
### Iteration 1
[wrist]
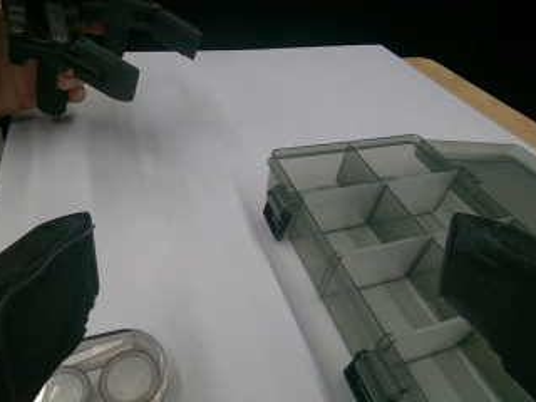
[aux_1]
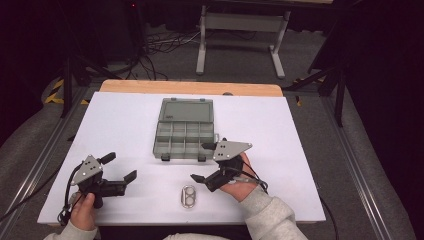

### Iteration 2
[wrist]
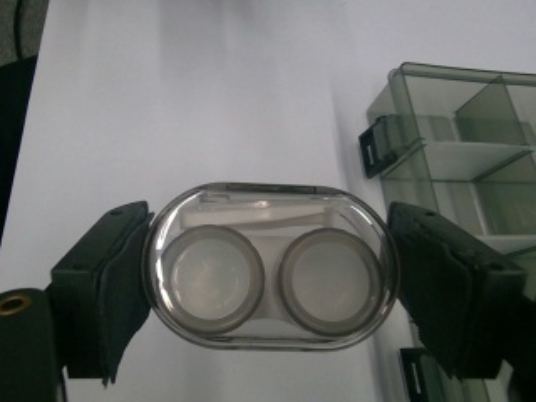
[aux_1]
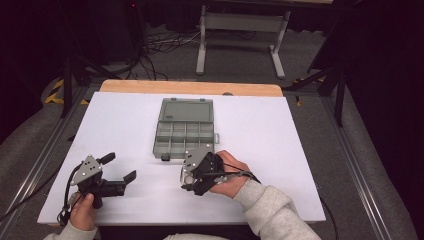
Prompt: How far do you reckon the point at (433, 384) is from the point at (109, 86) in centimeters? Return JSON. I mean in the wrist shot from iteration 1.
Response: {"result_cm": 24.5}

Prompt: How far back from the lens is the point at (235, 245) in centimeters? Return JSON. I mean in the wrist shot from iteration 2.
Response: {"result_cm": 8.1}

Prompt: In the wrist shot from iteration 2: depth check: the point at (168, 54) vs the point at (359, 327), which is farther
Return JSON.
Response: {"result": "point at (168, 54)"}

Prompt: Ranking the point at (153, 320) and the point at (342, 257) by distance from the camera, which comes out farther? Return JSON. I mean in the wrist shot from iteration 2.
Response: {"result": "point at (153, 320)"}

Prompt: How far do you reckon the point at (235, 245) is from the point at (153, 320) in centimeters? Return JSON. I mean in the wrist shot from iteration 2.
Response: {"result_cm": 10.5}

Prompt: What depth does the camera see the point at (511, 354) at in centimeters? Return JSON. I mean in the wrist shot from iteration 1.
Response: {"result_cm": 7.6}

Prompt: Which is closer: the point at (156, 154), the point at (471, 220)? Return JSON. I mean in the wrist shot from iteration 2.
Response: {"result": "point at (156, 154)"}

